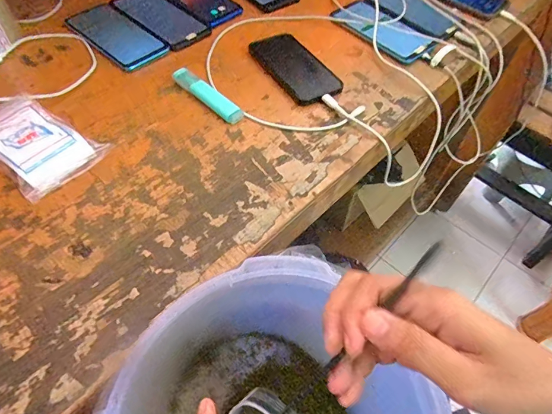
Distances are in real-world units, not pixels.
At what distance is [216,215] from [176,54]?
0.283 meters

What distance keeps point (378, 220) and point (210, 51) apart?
2.107 feet

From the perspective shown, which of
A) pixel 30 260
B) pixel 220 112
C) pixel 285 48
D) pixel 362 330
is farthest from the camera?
pixel 285 48

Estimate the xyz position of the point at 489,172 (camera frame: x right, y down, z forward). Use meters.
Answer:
(0.756, -0.121, 1.343)

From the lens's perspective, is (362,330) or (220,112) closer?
(362,330)

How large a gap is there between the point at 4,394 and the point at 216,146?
30.0 cm

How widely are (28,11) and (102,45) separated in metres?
0.157

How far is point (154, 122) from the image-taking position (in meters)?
0.467

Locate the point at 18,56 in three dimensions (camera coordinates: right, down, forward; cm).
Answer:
(-36.0, -21.1, 53.1)

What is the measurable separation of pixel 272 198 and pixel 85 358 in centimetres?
22.3

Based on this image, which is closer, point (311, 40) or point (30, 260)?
point (30, 260)

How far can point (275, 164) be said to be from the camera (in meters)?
0.435

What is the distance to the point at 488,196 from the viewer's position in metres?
1.360

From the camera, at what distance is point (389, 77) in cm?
52.5

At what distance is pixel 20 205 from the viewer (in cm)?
38.9

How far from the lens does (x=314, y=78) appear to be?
1.699ft

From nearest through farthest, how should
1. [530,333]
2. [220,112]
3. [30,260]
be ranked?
[30,260] < [220,112] < [530,333]

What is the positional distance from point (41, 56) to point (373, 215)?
0.795 m

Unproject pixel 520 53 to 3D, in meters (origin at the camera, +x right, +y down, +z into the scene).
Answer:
(0.541, -0.340, 0.842)

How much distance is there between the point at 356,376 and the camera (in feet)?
0.685

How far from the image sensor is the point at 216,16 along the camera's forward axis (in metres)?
0.599

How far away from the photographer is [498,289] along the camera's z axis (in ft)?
4.148

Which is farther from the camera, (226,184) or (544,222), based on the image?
(544,222)
